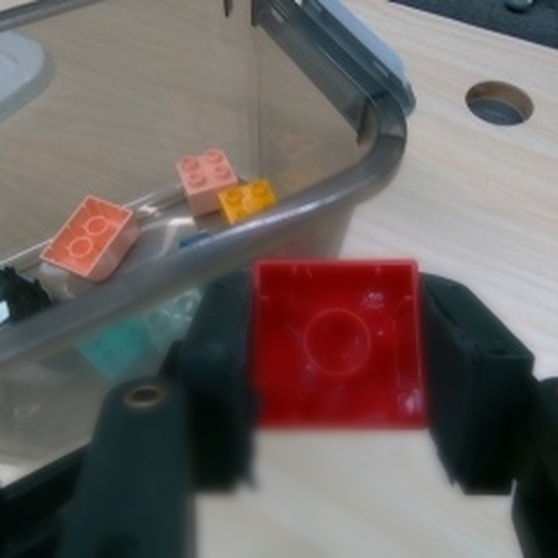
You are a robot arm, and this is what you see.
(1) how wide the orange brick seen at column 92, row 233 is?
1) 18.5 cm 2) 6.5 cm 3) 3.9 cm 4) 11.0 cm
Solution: 3
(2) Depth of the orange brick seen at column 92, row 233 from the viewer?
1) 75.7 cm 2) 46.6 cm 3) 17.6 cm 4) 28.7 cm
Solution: 4
